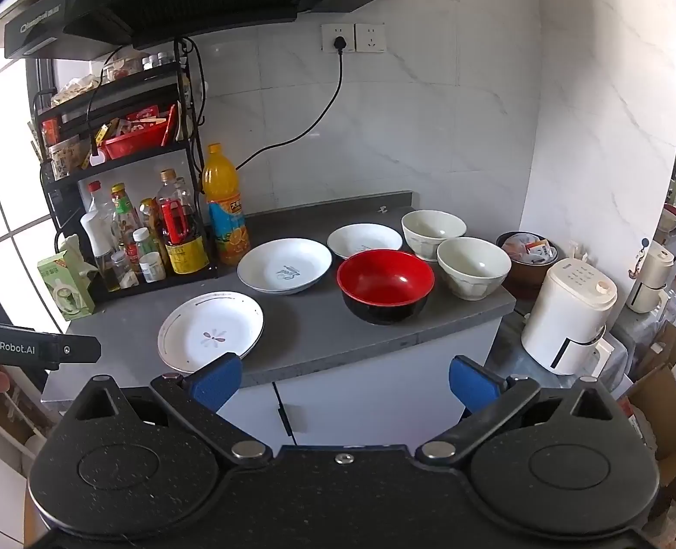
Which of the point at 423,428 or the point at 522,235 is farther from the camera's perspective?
the point at 522,235

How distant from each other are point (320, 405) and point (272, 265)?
1.091 ft

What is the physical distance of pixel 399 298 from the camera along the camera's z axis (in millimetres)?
599

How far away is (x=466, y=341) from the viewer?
63.3 centimetres

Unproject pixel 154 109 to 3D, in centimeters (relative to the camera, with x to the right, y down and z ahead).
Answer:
(-45.7, -41.1, 63.3)

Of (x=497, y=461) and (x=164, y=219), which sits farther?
(x=164, y=219)

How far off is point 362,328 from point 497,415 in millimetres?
514

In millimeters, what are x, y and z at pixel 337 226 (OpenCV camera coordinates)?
(-1, -137, 909)

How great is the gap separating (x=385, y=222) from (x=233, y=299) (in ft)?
1.639

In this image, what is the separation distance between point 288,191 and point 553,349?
849mm

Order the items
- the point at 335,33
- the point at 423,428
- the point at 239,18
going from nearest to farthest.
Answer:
1. the point at 239,18
2. the point at 335,33
3. the point at 423,428

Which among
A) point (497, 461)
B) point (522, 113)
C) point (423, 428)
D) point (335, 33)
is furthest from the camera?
point (522, 113)

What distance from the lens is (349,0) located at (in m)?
0.531

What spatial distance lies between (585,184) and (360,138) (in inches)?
31.21

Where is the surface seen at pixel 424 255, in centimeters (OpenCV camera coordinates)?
(20.1, -4.3, 73.2)

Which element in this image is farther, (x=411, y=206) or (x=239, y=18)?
(x=411, y=206)

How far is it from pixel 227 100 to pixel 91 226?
0.455 metres

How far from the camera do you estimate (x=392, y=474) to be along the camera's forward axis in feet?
0.163

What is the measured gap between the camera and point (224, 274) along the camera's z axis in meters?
0.739

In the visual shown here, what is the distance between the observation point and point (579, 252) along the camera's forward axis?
0.832 m

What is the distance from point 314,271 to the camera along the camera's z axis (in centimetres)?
71.6

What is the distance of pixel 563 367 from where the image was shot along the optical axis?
681 millimetres

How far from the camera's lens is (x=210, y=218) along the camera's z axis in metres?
0.710
